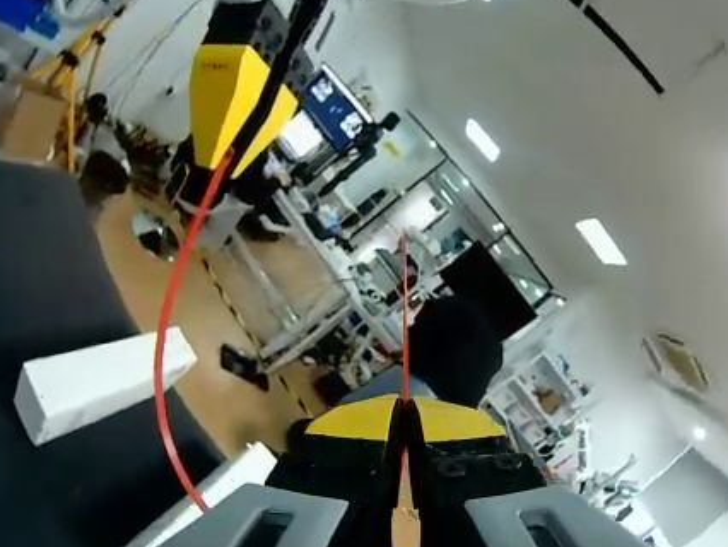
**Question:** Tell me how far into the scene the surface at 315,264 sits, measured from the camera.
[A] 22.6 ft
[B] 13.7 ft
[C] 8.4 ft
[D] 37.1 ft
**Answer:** B

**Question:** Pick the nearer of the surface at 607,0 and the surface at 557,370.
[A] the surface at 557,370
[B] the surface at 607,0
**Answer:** B

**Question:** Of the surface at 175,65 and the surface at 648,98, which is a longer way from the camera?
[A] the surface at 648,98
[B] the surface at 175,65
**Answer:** B

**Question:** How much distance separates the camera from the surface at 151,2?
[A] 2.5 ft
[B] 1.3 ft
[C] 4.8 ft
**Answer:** C

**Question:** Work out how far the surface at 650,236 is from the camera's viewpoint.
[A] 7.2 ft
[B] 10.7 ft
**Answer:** A

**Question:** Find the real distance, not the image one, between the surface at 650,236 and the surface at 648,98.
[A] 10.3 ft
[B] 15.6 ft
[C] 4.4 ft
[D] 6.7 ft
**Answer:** C

